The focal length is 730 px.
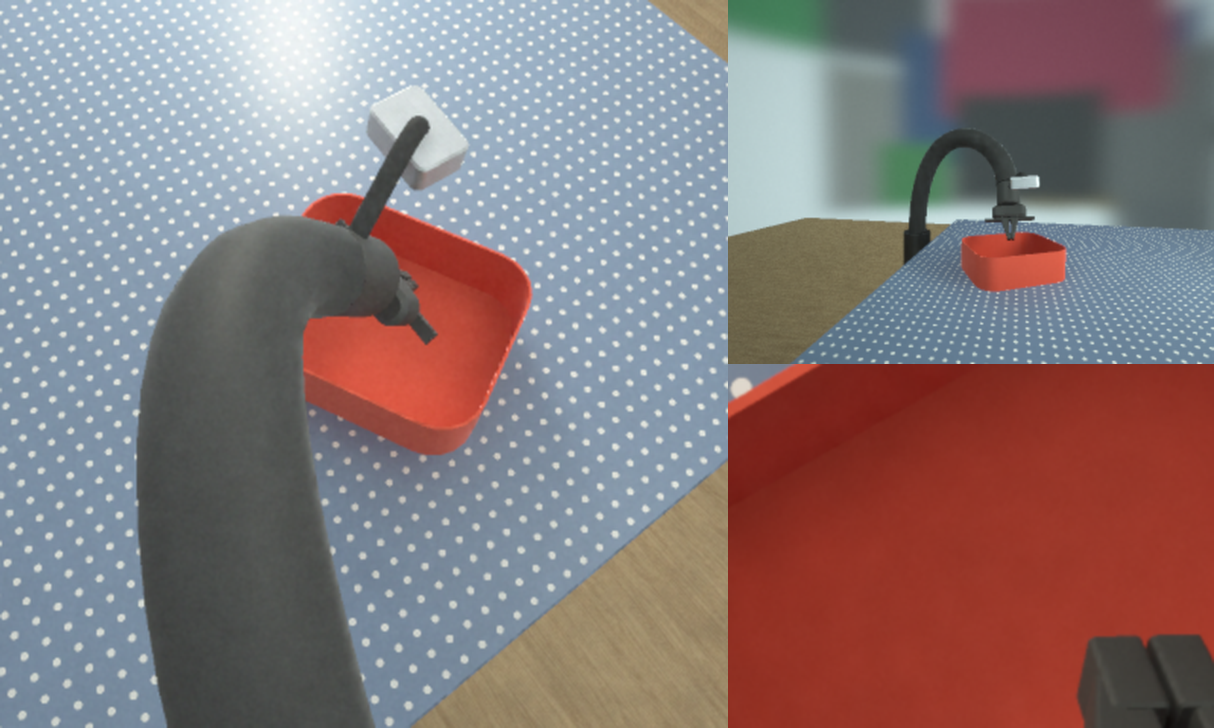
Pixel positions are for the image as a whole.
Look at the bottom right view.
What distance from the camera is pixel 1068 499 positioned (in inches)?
7.53

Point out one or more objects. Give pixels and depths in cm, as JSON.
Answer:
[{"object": "bin", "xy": [950, 562], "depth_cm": 19.0}]

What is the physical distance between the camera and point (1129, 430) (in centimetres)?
19.2

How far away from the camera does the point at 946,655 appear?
0.619ft

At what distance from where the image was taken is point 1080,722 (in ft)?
0.62
